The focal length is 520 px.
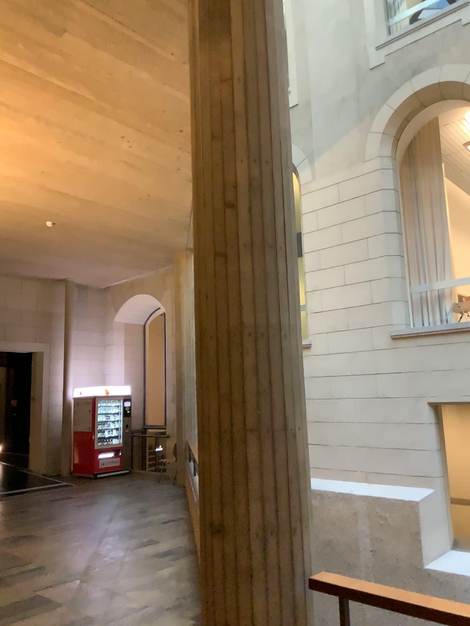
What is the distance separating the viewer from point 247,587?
2.21m

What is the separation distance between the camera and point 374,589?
202 cm

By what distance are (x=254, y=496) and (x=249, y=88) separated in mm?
1964

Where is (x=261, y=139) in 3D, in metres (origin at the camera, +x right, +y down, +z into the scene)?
(0.14, -0.83, 2.60)

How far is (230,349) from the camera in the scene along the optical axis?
2398 mm

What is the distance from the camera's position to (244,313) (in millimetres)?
2400

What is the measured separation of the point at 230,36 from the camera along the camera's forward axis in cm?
266

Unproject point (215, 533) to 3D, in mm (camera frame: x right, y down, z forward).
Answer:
(-83, 1017, 2332)

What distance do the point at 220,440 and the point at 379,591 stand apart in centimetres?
88

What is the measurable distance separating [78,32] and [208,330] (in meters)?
3.25

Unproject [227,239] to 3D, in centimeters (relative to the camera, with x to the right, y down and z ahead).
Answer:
(-3, -32, 250)

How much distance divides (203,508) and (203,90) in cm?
206

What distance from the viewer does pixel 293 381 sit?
2.43 metres

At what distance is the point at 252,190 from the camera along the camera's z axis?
2521 millimetres

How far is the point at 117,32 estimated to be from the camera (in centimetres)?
441

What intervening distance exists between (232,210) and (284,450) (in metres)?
1.14

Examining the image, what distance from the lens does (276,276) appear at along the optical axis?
247 cm
